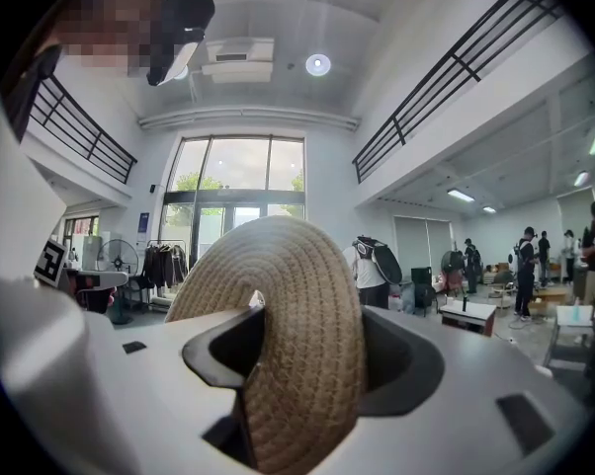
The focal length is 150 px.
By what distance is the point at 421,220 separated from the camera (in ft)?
12.655

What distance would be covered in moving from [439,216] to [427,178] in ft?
10.578

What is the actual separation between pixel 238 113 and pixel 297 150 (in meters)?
1.826

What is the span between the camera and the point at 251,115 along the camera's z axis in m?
3.056

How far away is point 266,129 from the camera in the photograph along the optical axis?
3413 millimetres

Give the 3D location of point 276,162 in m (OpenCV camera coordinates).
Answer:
(-0.573, -1.952, 3.617)

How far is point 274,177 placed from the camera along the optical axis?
355.0cm

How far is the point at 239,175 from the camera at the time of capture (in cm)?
344.0

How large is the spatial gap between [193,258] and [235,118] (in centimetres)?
367.9

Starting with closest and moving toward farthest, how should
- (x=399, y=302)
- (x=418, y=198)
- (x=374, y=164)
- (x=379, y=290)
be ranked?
(x=379, y=290), (x=399, y=302), (x=374, y=164), (x=418, y=198)

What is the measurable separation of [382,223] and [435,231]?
260.0 centimetres

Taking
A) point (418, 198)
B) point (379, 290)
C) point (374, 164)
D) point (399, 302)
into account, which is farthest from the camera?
point (418, 198)

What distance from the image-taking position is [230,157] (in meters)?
3.475

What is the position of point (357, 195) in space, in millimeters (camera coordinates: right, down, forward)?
(1382, -992, 3207)

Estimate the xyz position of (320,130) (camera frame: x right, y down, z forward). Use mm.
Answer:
(607, -2991, 3580)

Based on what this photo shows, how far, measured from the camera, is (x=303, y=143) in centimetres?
362.4

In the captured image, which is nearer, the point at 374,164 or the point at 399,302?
the point at 399,302

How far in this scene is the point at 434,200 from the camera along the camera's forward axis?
10.449 ft

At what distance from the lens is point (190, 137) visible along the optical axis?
3.330 m

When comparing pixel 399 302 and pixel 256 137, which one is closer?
pixel 399 302

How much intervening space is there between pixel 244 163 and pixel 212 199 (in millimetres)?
1229

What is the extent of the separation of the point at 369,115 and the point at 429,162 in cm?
239.1
